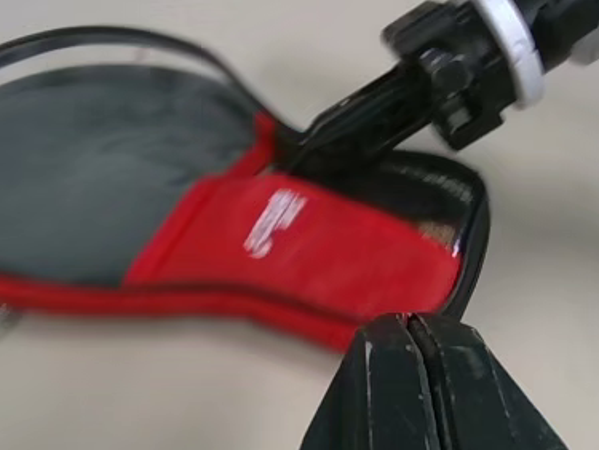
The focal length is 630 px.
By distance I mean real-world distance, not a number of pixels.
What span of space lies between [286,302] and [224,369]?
34 millimetres

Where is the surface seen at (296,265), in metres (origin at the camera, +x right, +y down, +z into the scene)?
(-0.001, 0.016, 0.248)

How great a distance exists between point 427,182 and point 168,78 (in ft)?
0.563

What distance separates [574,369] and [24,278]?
0.217 metres

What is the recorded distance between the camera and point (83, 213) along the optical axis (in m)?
0.296

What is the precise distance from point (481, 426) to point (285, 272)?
184 mm

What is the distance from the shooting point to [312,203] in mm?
268

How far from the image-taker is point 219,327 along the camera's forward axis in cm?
24.7

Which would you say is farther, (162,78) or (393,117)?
(162,78)

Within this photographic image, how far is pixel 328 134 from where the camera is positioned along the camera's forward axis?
0.293 metres

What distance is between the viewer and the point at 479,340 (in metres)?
0.080

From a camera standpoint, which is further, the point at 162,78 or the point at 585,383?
the point at 162,78

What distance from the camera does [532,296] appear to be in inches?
10.18

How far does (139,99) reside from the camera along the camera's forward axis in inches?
14.39

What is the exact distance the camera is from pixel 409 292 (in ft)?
0.768

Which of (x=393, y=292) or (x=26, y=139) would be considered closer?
(x=393, y=292)

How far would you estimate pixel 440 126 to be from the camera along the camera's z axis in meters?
0.287

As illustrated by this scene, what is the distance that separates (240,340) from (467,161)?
0.158 metres

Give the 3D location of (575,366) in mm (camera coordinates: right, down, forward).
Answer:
(106, 54, 230)

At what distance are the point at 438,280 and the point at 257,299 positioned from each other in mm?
70

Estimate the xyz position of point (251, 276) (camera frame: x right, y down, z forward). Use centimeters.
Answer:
(-1.8, 2.0, 24.6)
